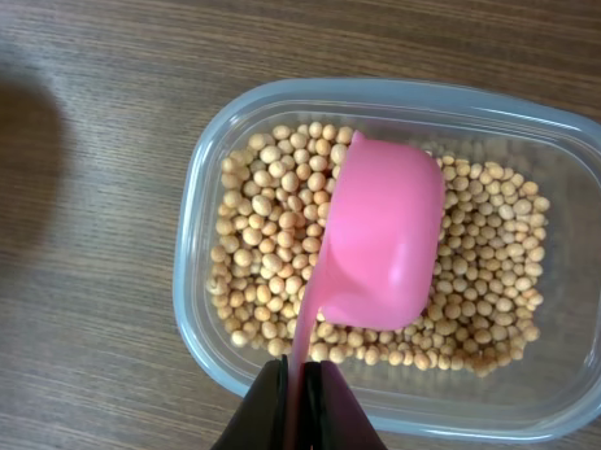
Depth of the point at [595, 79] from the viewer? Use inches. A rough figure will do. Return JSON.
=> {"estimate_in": 8}
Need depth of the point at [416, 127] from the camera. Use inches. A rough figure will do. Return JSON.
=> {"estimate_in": 6}
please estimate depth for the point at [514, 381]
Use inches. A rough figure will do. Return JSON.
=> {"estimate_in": 6}
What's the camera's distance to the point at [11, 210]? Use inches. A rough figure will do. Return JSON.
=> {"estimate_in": 9}
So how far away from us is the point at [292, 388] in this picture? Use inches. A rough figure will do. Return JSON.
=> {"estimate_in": 3}
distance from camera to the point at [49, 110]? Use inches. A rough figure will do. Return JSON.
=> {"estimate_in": 9}
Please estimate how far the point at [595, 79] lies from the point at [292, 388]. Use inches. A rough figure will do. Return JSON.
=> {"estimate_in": 9}
